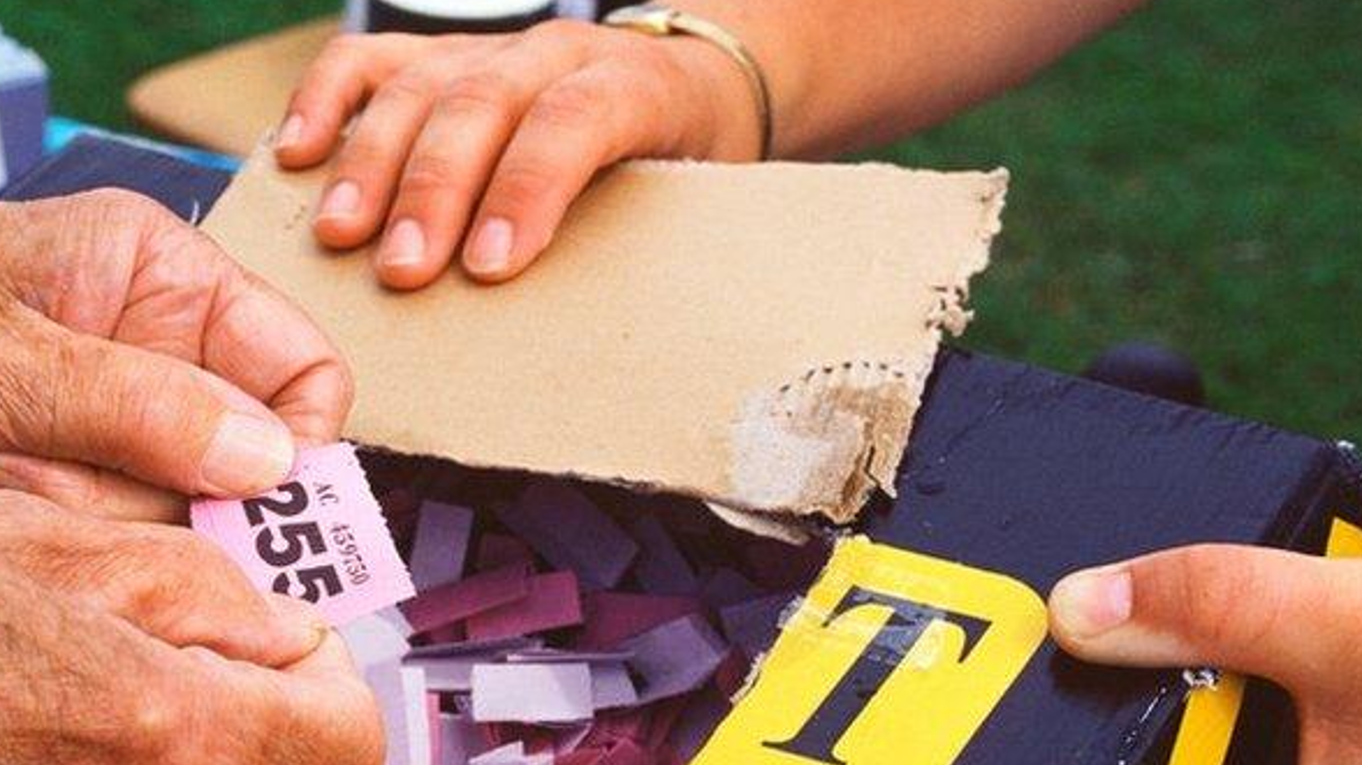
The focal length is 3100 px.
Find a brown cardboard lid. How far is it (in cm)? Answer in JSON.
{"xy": [663, 330], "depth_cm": 83.3}
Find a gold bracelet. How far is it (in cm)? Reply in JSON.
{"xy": [707, 35], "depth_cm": 101.9}
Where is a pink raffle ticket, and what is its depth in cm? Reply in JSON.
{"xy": [313, 536], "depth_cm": 77.4}
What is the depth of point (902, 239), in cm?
85.2
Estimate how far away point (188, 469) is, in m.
0.775
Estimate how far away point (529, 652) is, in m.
0.839
